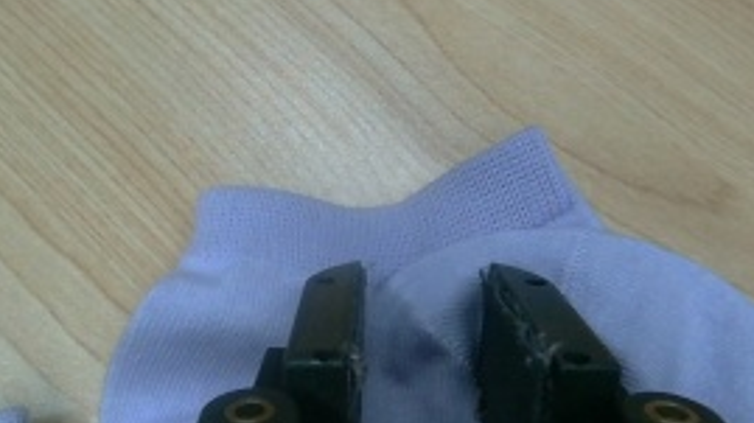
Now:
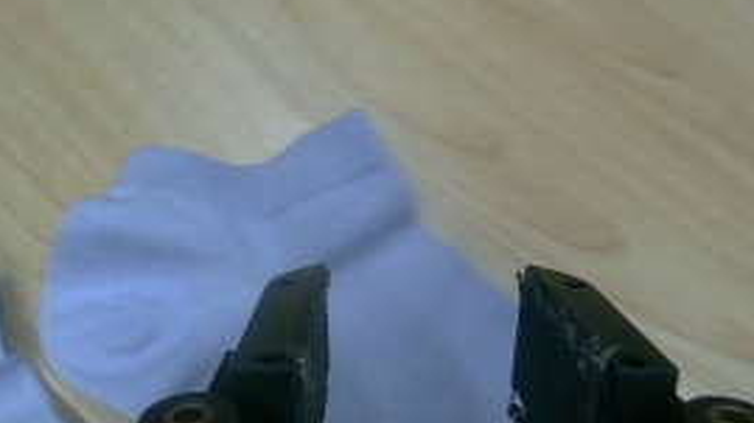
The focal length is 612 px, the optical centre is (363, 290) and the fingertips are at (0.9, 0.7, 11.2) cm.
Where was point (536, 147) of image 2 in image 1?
out of view
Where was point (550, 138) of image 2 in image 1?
out of view
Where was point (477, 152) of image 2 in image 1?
[695, 203]
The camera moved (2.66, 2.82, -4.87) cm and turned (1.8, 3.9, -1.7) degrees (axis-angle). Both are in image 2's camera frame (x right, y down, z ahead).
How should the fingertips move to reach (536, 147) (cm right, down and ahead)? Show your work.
Same point in image 1: out of view, so can't triangulate
Estimated depth ≈ 18.0 cm
Right of the camera = (x - centre x) · depth / focal length = (536 - 363) · 18.0 / 612 = 5.1 cm
Down from the camera = (y - centre y) · depth / focal length = (147 - 290) · 18.0 / 612 = -4.2 cm
From the fingertips = (right, down, depth) - fingertips = (5.1, -4.2, 18.0) - (0.9, 0.7, 11.2) = (4.2, -4.9, 6.8) cm
Between the fingers? no
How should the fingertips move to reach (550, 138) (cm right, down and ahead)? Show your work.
Same point in image 1: out of view, so can't triangulate
Estimated depth ≈ 18.2 cm
Right of the camera = (x - centre x) · depth / focal length = (550 - 363) · 18.2 / 612 = 5.6 cm
Down from the camera = (y - centre y) · depth / focal length = (138 - 290) · 18.2 / 612 = -4.5 cm
From the fingertips = (right, down, depth) - fingertips = (5.6, -4.5, 18.2) - (0.9, 0.7, 11.2) = (4.7, -5.2, 7.0) cm
Between the fingers? no
